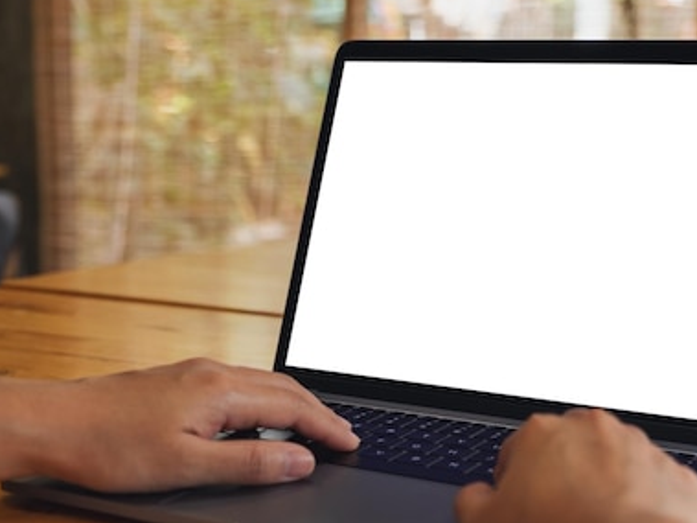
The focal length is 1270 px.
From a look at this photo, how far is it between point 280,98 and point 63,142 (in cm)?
95

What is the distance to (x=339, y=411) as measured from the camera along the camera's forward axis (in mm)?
886

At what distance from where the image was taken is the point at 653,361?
83 centimetres

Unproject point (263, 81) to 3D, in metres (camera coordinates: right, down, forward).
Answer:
(-0.30, -0.64, 4.61)

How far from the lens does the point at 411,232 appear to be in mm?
956

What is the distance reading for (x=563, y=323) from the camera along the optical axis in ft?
2.85

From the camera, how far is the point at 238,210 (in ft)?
15.4

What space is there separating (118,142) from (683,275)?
4.26m

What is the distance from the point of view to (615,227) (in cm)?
87

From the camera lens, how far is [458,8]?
14.0 ft

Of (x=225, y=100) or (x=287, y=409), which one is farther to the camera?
(x=225, y=100)

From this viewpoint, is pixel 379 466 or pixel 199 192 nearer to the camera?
pixel 379 466

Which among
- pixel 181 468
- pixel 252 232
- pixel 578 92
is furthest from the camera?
pixel 252 232

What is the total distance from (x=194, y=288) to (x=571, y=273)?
0.80 metres

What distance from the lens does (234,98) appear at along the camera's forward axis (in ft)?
15.3

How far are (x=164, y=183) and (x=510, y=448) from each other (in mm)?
4282

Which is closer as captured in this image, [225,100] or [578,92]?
[578,92]

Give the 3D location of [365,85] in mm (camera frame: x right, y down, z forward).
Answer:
(13, -138, 1008)

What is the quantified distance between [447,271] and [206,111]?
3899mm

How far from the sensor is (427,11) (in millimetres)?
4316

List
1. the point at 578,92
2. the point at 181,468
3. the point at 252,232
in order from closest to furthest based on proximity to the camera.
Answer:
1. the point at 181,468
2. the point at 578,92
3. the point at 252,232

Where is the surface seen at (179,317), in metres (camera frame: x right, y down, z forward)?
(-0.18, 0.06, 1.39)

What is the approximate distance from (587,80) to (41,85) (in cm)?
436
